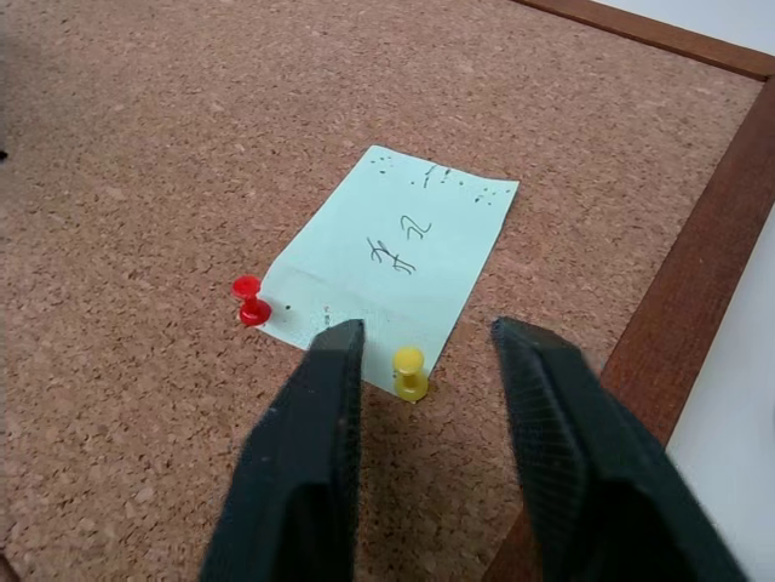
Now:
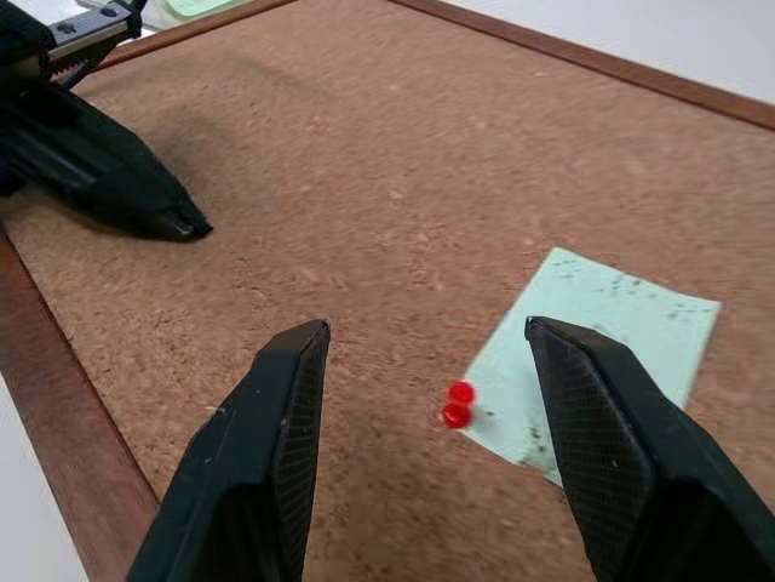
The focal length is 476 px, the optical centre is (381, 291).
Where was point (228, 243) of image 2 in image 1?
[24, 168]
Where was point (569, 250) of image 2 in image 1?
[387, 148]
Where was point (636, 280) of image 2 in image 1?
[446, 170]
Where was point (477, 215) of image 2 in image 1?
[299, 121]
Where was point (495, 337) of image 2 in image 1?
[299, 236]
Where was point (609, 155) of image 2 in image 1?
[440, 57]
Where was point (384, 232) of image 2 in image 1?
[200, 145]
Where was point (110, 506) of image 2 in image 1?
out of view
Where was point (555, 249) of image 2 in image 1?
[373, 147]
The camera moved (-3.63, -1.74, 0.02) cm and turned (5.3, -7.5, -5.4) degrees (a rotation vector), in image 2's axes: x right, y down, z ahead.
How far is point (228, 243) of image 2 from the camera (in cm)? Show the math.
In image 1: (24, 168)
Lens distortion: small
Corrected for the turn = (24, 168) rotated by (-5.3, 7.5, 5.4) degrees = (129, 195)
Shift in x = 129 - 228 = -99 px
Pixels from centre = 129 - 381 = -252 px
Depth = (focal length * move right - pixels from centre * move ahead) / shift = (476 * (-3.63) - (-252) * 0.02) / (-99) = (-1727.88 - (-5.04)) / (-99) = -1722.84 / (-99) = 17.4 cm
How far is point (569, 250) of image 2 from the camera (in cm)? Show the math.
In image 1: (387, 148)
Lens distortion: small
Corrected for the turn = (387, 148) rotated by (-5.3, 7.5, 5.4) degrees = (460, 198)
Shift in x = 460 - 569 = -109 px
Pixels from centre = 460 - 381 = 79 px
Depth = (focal length * move right - pixels from centre * move ahead) / shift = (476 * (-3.63) - 79 * 0.02) / (-109) = (-1727.88 - 1.58) / (-109) = -1729.46 / (-109) = 15.9 cm
